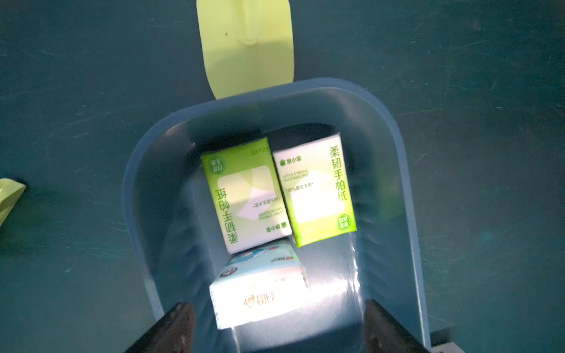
By how much should the gripper move forward to bring its tips level with the yellow-green toy trowel at x=247, y=46? I need it in cm. 11.9
Is the light blue packet at x=259, y=293 positioned to the left or right of the gripper in this frame? left
In the approach direction, what's the distance between the fingertips and the light blue packet at x=259, y=293? I need it in cm. 1.3
